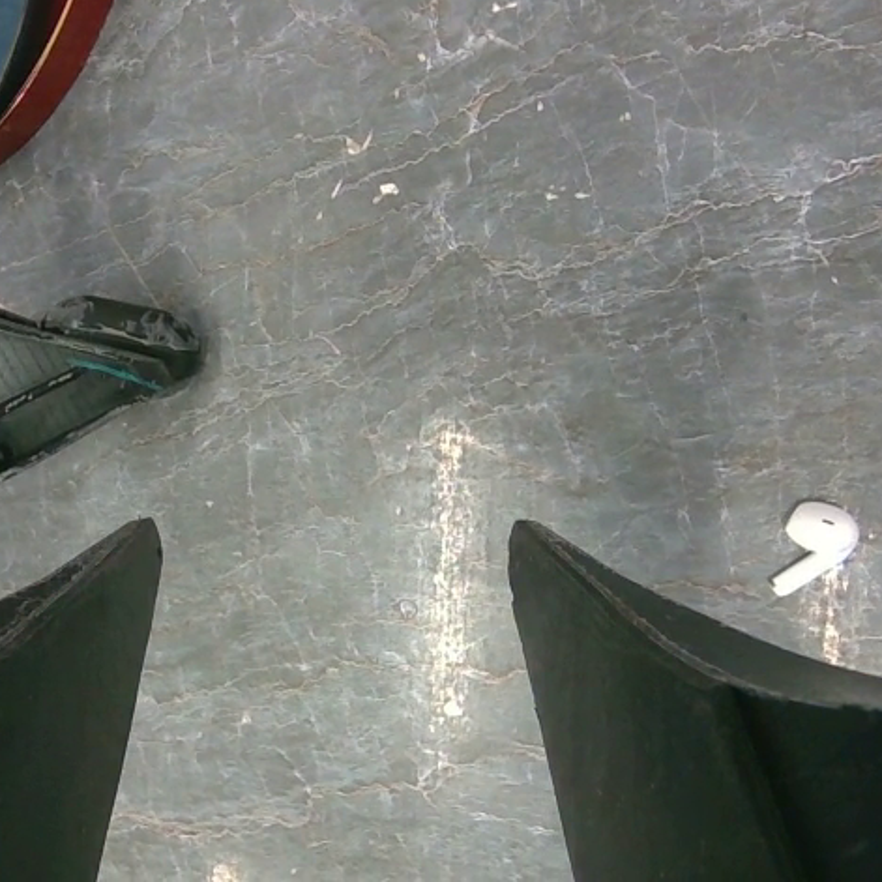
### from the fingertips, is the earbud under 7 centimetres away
No

